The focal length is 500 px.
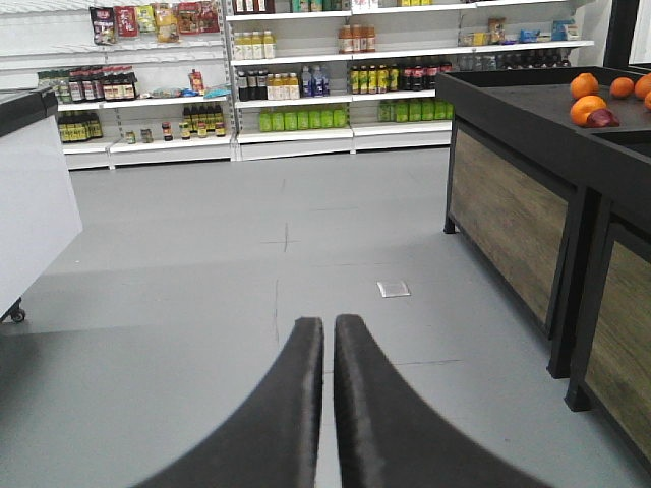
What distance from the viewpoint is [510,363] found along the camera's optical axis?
155.5 cm

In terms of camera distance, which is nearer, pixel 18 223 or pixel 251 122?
pixel 18 223

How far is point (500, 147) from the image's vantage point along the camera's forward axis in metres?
1.714

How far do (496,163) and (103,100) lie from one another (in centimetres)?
314.0

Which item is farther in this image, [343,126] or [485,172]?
[343,126]

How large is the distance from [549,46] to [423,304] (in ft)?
9.292

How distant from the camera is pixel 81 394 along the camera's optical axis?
1.537 m

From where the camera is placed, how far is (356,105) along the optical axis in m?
4.129

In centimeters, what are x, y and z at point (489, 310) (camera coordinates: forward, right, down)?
(183.4, 60.4, 30.1)

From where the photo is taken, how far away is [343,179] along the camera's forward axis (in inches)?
132.67

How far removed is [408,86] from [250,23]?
51.83 inches

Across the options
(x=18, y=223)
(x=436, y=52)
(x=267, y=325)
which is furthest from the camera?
(x=436, y=52)

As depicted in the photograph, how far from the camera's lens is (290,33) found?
155.98 inches

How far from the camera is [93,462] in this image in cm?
130.0

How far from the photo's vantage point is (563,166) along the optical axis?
123.9 centimetres

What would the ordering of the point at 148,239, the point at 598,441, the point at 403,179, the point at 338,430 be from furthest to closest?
the point at 403,179, the point at 148,239, the point at 598,441, the point at 338,430

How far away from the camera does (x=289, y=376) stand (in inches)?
3.47

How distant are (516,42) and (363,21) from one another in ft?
3.894

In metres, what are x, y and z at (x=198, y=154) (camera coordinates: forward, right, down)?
(3.885, -0.960, -0.570)

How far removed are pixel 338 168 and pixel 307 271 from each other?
5.072 ft

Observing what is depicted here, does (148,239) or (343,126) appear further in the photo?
(343,126)

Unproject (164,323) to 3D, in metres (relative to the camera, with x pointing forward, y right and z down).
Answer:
(1.864, -0.587, 0.355)

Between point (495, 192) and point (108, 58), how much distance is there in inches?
131.09
